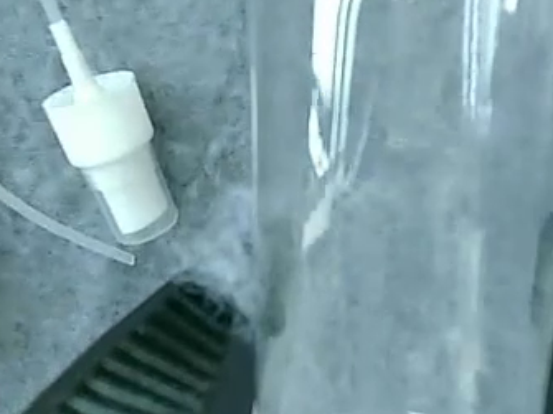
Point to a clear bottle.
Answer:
(416, 150)

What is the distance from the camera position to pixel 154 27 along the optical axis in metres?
0.18

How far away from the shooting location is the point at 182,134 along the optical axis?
19.6cm

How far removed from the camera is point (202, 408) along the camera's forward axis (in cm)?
9.3

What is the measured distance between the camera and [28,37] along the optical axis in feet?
0.64

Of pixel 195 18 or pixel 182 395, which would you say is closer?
pixel 182 395

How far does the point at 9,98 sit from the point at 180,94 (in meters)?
0.05

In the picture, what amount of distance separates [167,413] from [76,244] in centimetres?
13.4

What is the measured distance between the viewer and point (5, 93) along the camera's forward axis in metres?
0.20

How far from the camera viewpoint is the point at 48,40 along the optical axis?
0.635 feet

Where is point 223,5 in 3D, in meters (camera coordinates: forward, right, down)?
(0.179, -0.013, -0.049)

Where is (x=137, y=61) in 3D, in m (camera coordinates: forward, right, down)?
(0.190, -0.036, -0.037)

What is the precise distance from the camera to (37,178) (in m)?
0.21

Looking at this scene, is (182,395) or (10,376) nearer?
(182,395)

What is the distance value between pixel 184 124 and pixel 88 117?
0.03 m

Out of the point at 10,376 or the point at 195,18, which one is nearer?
the point at 195,18

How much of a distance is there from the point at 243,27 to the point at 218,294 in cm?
8.8

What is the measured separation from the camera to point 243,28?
0.18m
